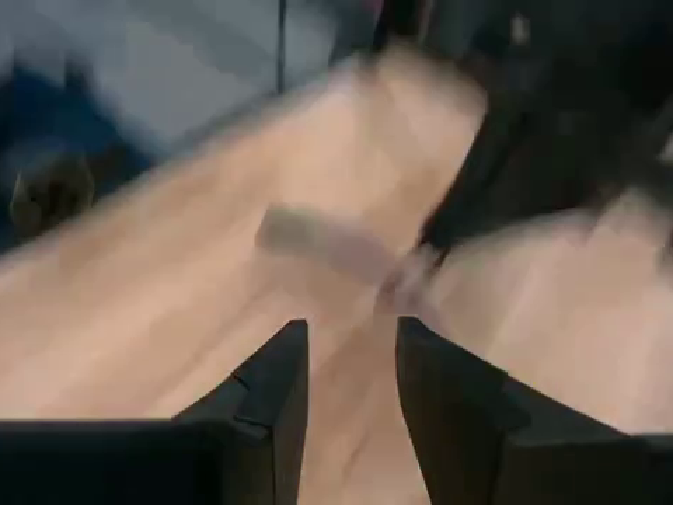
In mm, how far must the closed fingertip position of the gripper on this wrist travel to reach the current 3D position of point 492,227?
130

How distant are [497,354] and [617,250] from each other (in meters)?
0.18

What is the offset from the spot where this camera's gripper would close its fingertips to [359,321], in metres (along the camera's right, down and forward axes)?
(0.012, 0.028, 0.204)

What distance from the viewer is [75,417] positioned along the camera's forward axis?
0.753 feet

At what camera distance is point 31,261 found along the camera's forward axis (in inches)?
11.10

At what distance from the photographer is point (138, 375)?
25.3 cm

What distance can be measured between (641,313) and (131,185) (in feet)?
1.37

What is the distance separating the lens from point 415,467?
258 millimetres

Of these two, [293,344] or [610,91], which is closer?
[293,344]

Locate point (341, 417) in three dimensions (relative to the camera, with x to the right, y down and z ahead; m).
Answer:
(0.003, 0.097, 0.267)

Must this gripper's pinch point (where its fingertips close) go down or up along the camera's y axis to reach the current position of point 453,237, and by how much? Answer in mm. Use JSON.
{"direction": "up", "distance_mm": 27}

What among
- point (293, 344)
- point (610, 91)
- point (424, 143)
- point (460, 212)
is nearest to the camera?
point (293, 344)

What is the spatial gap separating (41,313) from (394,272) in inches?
9.40

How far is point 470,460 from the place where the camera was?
68mm

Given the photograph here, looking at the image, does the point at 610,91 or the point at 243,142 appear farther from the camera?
the point at 243,142

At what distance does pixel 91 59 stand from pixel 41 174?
0.51 m

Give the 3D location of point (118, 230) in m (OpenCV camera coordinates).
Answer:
(-0.156, -0.016, 0.316)

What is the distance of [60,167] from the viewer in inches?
11.19

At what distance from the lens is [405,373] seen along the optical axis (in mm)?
95

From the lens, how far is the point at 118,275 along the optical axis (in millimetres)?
292

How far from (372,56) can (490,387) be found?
0.56 m

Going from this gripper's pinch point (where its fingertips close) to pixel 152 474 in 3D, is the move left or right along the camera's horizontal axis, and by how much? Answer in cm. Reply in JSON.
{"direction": "left", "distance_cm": 1.8}

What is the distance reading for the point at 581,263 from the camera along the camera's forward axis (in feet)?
1.30

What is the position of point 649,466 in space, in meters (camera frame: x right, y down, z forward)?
(0.025, 0.017, 0.038)

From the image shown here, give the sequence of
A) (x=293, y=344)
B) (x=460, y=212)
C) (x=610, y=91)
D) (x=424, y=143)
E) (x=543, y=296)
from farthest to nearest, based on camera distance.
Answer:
1. (x=424, y=143)
2. (x=543, y=296)
3. (x=460, y=212)
4. (x=610, y=91)
5. (x=293, y=344)

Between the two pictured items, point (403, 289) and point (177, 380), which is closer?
point (177, 380)

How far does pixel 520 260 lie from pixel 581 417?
0.34 m
